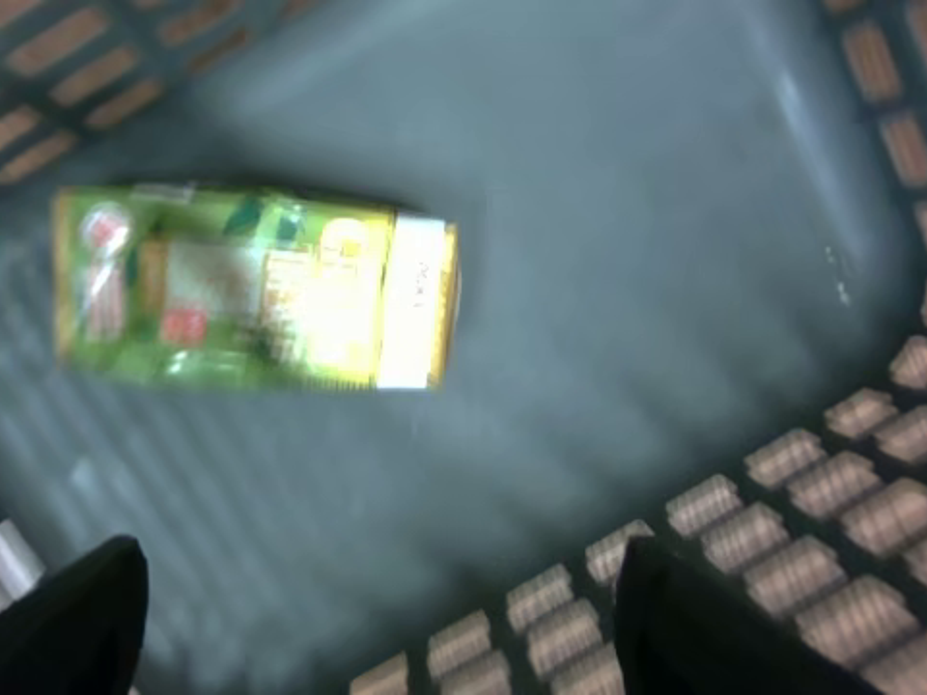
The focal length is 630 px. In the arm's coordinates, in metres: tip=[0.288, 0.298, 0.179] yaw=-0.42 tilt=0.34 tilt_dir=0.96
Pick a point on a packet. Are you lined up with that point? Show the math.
Packet: pixel (238, 288)
Going straight down, the gripper lands at: (341, 387)
Gap right in the picture ≈ -0.037 m
Gap up in the picture ≈ 0.041 m
Picture right, in the arm's axes = (cos(yaw), sin(yaw)) = (cos(-0.42), sin(-0.42)) = (0.913, -0.408)
Picture up, in the arm's axes = (-sin(yaw), cos(yaw)) = (0.408, 0.913)
Move = gap right · picture right + gap up · picture up = -0.037 · (0.913, -0.408) + 0.041 · (0.408, 0.913) = (-0.017, 0.053) m
New position = tip + move = (0.288, 0.298) + (-0.017, 0.053) = (0.271, 0.351) m
Distance to move = √((-0.017)² + 0.053²) = 0.056 m
Lined up (within 0.02 m)? 0.056 ≥ 0.02, so no
